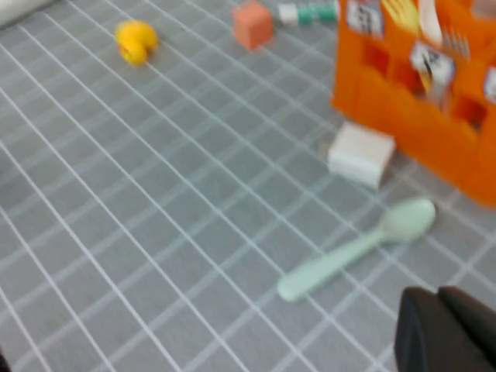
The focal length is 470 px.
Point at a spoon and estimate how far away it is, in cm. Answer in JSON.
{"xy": [408, 220], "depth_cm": 43.9}
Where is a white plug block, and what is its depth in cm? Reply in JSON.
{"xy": [360, 151], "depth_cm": 46.1}
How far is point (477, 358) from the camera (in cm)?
8.4
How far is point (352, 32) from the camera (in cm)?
43.2
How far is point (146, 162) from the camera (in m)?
0.51
